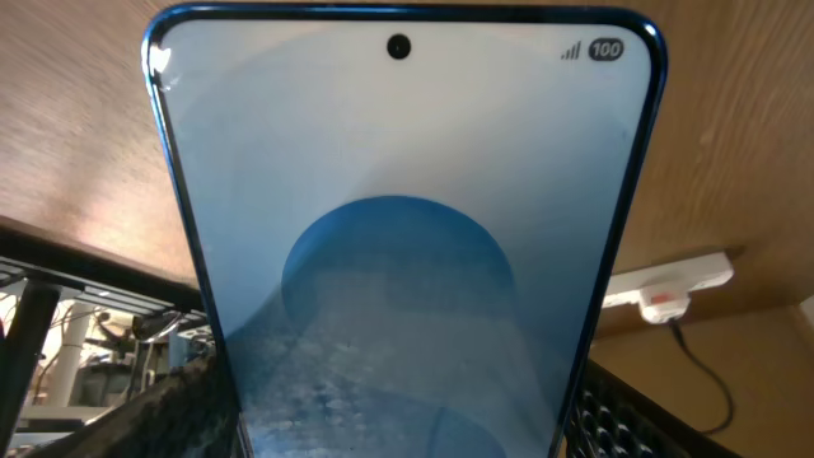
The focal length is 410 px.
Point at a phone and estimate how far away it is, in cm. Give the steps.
Location: (405, 141)
Edge pixels: (186, 229), (621, 232)
Size in pixels = sqrt((621 - 186)^2 + (232 - 229)^2) = 435 px
Real size: about 7.6 cm
Distance = focal length * real size / size in pixels = 410 * 7.6 / 435 = 7.2 cm
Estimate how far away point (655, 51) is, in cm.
5.7
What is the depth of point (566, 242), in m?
0.072
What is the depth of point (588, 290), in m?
0.075
